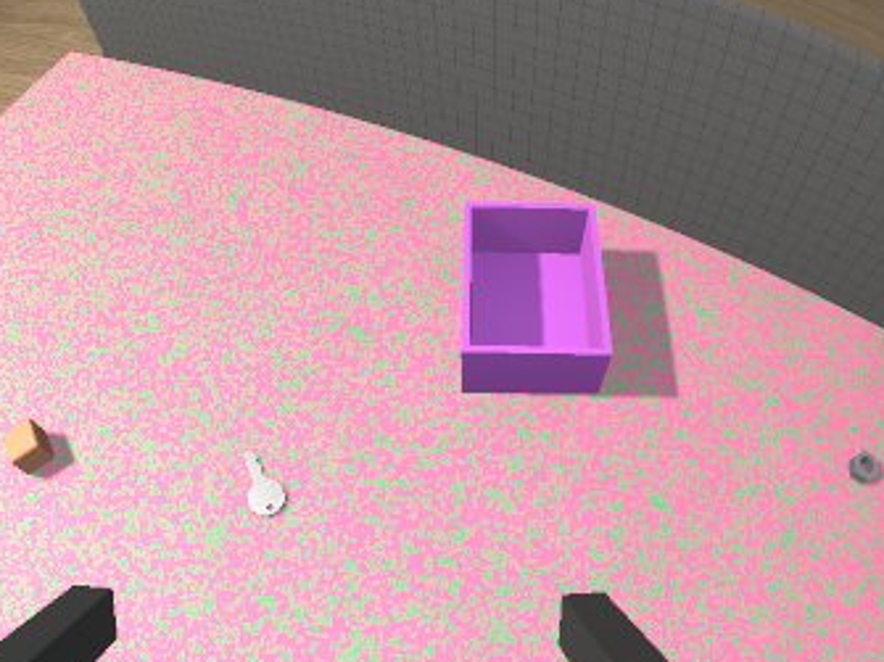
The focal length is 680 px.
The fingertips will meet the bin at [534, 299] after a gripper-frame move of 11.8 cm right, 9.3 cm up and 35.5 cm forward.
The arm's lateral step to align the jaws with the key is 6.9 cm left.
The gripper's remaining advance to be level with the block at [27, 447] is 31.5 cm.
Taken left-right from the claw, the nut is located 34.5 cm right.
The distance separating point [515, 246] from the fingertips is 40.9 cm.
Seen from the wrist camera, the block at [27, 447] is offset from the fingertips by 24.5 cm left.
